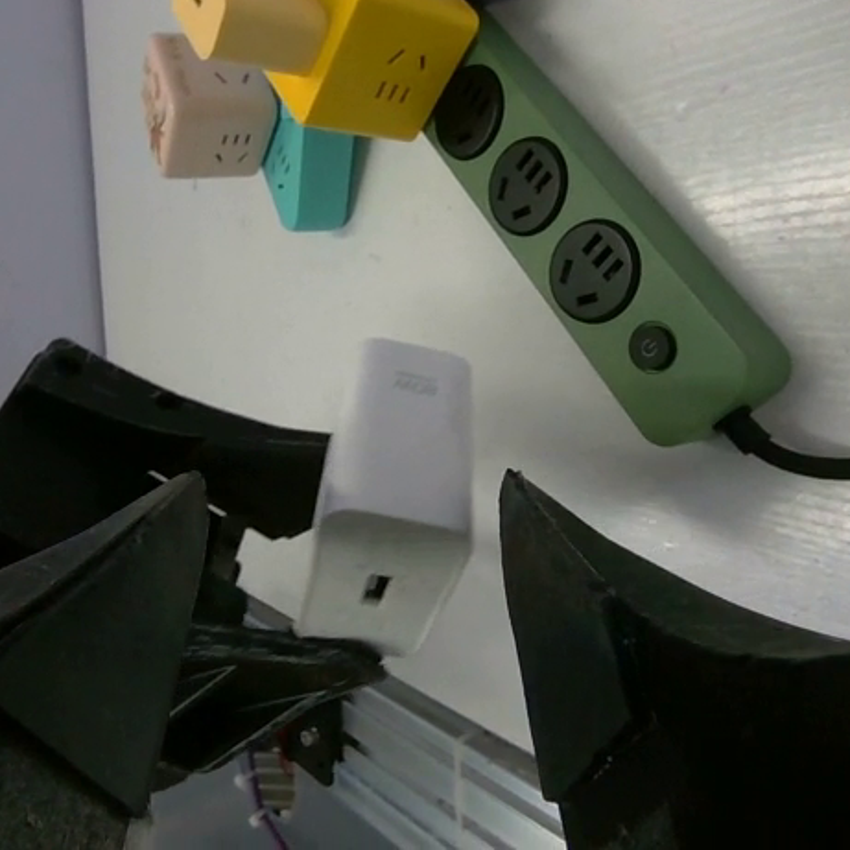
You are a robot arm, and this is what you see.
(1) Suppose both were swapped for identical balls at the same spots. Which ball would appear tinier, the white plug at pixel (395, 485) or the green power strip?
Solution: the green power strip
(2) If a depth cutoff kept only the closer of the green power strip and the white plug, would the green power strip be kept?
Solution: no
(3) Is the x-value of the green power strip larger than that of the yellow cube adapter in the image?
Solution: yes
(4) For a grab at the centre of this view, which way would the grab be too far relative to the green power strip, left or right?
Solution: left
